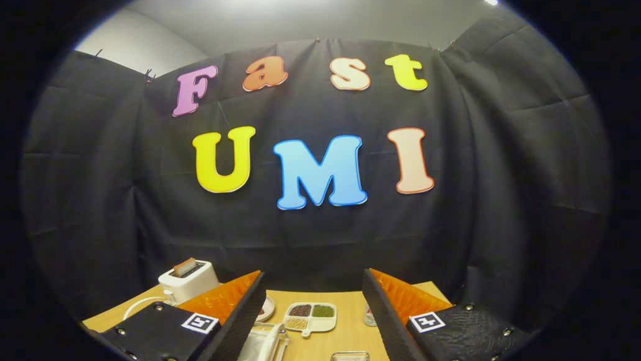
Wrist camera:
Query: Say whether the surface at column 380, row 213 sits closer to the lens than the white toaster does.
Result: No
Query: What distance separates the surface at column 182, row 124 from the surface at column 206, row 210? Round it. Reply in plain English.
Result: Straight-line distance, the surface at column 182, row 124 to the surface at column 206, row 210: 49 centimeters.
Query: Say how far the surface at column 446, row 224 is from the surface at column 311, row 225. Round it. Answer in a sentence.
Result: The surface at column 311, row 225 lies at a distance from the surface at column 446, row 224 of about 57 centimeters.
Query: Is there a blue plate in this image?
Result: No
